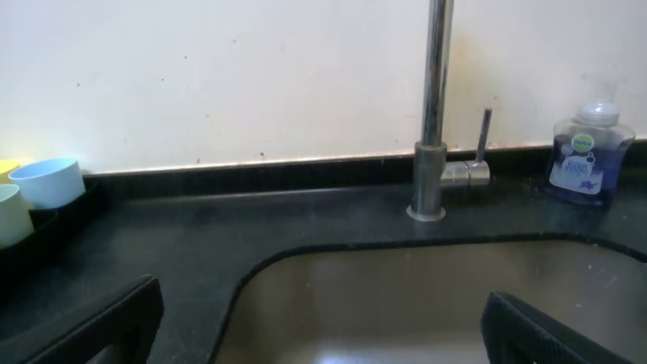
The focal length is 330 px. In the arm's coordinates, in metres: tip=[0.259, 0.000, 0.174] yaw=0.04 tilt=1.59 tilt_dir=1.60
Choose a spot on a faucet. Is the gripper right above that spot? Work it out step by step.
Faucet: at (437, 173)
Spot straight below the gripper: below the picture
Error right in the picture: about 0.124 m
Error up in the picture: about 0.294 m
Picture right, in the arm's axes = (cos(yaw), sin(yaw)) = (cos(0.04), sin(0.04)) = (0.999, 0.040)
Picture up, in the arm's axes = (-sin(yaw), cos(yaw)) = (-0.040, 0.999)
Move = error right * picture right + error up * picture up = 0.124 * (0.999, 0.040) + 0.294 * (-0.040, 0.999) = (0.112, 0.299) m
Goal = tip + move = (0.259, 0.000) + (0.112, 0.299) = (0.371, 0.299) m
Length of the move = sqrt(0.112^2 + 0.299^2) = 0.319 m
Lined up (within 0.02 m)? 0.319 >= 0.02, so no
